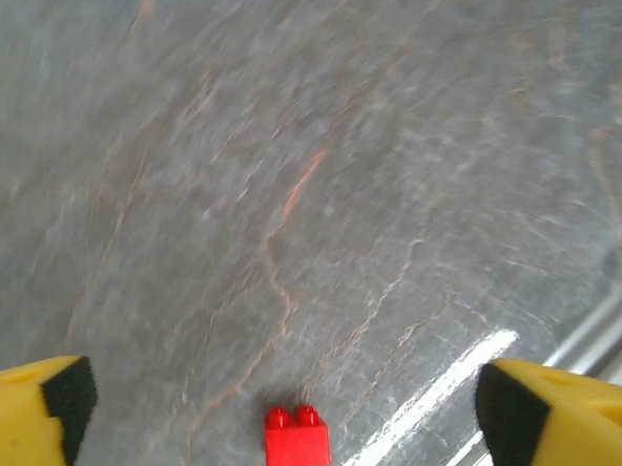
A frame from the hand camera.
From where the fingers are now, what move reaches the single brick? Give all three directions. -> Measured from the fingertips in the gripper frame, the single brick lies 1 cm right, 11 cm down and 7 cm forward.
